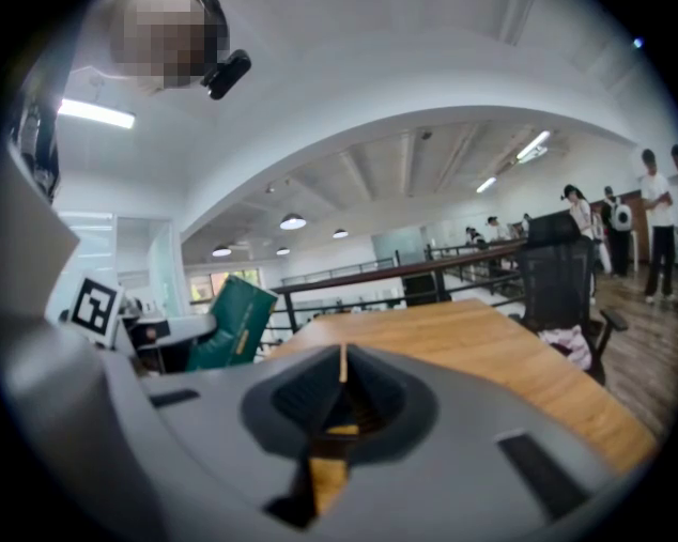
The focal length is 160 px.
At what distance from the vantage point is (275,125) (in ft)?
4.218

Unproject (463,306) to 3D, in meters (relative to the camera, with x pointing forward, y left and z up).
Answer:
(0.688, -0.634, -0.185)

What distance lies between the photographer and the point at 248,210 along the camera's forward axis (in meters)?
4.770

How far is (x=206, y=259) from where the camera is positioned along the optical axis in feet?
15.583

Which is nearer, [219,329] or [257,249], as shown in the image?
[219,329]

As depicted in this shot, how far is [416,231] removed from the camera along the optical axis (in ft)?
19.689

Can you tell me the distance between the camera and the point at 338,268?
6.981m

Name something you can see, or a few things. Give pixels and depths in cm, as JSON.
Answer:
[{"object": "packet", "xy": [234, 323], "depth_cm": 18.2}]

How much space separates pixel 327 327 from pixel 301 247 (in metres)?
6.759

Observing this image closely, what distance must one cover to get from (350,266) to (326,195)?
3058mm

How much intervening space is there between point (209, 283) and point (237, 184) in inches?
226.72

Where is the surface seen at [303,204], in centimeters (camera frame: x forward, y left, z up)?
(538.4, 128.0, 234.9)

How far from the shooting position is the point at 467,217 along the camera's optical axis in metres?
5.159

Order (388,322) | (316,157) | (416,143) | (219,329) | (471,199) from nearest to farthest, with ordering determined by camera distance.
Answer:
1. (219,329)
2. (388,322)
3. (316,157)
4. (416,143)
5. (471,199)

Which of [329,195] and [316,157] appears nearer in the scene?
[316,157]

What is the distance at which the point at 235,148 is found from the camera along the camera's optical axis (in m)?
1.522

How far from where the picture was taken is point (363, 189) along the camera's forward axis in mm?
5133

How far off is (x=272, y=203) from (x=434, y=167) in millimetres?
5274
